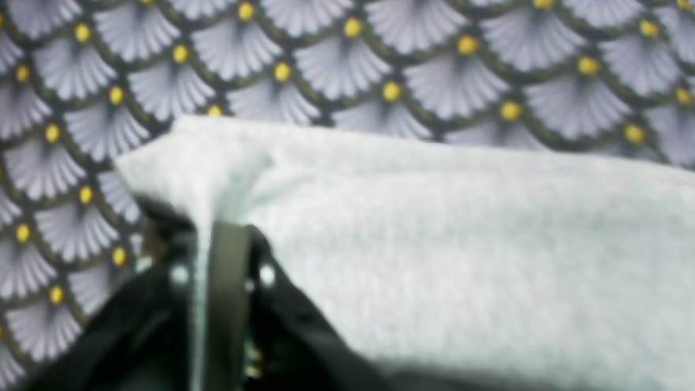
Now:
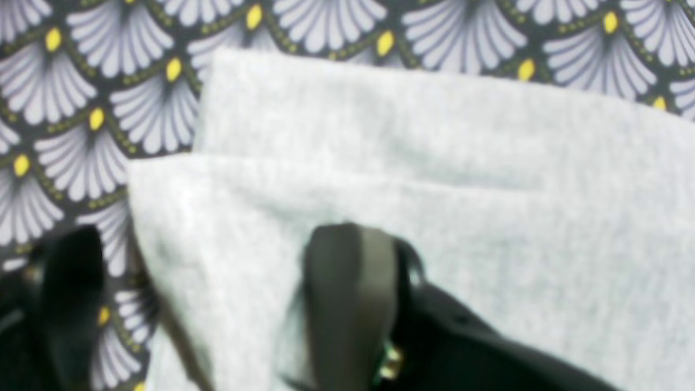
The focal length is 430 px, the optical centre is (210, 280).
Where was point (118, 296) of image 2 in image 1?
hidden
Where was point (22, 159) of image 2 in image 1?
[25, 228]
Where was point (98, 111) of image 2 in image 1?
[87, 188]
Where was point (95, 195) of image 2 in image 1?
[84, 257]
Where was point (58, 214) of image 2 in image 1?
[54, 273]
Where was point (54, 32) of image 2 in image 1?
[52, 126]
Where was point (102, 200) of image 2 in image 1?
[90, 261]
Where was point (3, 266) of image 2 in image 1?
[7, 317]
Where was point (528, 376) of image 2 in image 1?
on the gripper
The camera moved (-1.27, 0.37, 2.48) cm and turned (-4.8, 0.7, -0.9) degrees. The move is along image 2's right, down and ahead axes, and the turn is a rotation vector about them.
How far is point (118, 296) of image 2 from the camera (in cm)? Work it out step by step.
Match in image 1: hidden, so can't triangulate
Depth ≈ 13.3 cm
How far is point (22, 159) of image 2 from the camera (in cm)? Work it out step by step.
Match in image 1: (25, 228)
Lens distortion: small
Without the rotation = (25, 228) rotated by (4.8, -0.7, 0.9) degrees = (17, 188)
Disparity in y = 188 - 159 = 29 px
Pixels from centre = 188 - 280 = -92 px
Depth = (focal length * move down - pixels from centre * move ahead) / disparity = (430 * 0.37 - (-92) * 2.48) / 29 = (159.1 - (-228.16)) / 29 = 387.26 / 29 = 13.4 cm
